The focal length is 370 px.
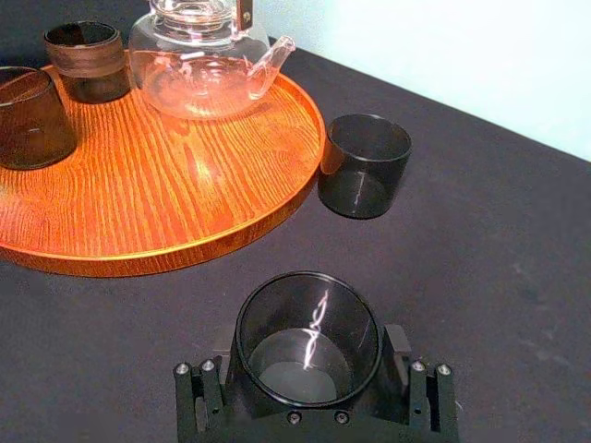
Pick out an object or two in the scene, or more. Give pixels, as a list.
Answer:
- glass (308, 332)

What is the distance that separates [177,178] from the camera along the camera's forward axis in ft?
1.010

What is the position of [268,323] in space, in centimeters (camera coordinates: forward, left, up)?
(19.5, 1.6, -5.2)

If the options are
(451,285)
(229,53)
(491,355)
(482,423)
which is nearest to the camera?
(482,423)

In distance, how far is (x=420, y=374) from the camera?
14.8 centimetres

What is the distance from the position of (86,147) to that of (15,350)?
19.2 centimetres

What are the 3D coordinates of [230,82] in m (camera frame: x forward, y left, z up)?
(0.340, 0.063, 0.136)

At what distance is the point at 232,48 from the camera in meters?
0.329

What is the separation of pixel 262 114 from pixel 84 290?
0.245 meters

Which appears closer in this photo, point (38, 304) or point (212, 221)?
point (38, 304)

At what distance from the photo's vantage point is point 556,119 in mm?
389

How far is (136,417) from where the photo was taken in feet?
0.600

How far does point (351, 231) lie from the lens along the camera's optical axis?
0.934 feet

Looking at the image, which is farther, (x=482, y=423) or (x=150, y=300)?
(x=150, y=300)

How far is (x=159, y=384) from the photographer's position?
0.194m

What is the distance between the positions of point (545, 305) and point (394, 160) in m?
0.144

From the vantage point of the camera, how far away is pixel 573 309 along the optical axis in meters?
0.247

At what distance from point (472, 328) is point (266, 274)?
0.139 metres
